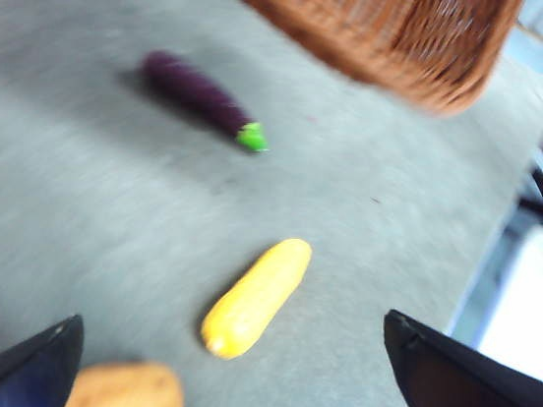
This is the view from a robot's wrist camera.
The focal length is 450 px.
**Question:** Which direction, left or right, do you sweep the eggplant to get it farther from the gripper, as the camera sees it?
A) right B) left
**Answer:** B

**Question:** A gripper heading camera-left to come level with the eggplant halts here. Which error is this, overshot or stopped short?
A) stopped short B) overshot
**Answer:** A

